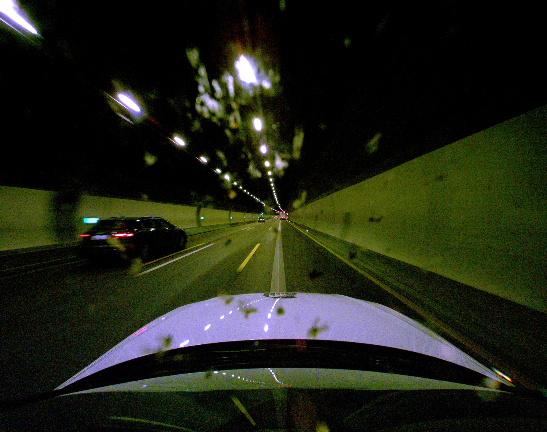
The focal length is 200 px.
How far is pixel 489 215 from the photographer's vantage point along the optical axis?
391 cm

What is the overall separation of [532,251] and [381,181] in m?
4.93

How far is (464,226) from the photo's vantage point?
4414 millimetres

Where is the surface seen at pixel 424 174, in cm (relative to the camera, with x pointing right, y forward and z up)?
(398, 553, 107)

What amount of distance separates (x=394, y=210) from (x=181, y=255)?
812 cm

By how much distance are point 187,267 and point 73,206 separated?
12.1 meters

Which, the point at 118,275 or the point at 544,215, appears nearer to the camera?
the point at 544,215

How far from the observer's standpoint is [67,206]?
12349 millimetres

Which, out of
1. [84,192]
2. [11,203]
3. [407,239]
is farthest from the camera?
[84,192]

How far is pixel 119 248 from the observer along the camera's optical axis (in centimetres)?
593

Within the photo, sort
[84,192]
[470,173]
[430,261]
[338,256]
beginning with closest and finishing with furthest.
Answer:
[470,173], [430,261], [338,256], [84,192]

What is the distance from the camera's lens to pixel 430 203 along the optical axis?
5.45m

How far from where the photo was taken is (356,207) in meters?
10.6

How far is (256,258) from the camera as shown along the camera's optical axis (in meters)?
7.43

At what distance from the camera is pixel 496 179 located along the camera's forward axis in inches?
148

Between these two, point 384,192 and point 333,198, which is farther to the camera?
point 333,198

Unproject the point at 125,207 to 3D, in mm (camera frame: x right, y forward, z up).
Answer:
(-12597, 16955, 623)

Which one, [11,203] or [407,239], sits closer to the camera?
[407,239]

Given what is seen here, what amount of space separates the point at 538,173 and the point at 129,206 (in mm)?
21877

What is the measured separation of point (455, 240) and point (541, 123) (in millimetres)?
2459

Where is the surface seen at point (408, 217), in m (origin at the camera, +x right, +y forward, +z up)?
(4.06, 6.34, -0.07)

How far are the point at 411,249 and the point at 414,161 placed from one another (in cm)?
249

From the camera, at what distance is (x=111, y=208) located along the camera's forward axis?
1558 centimetres
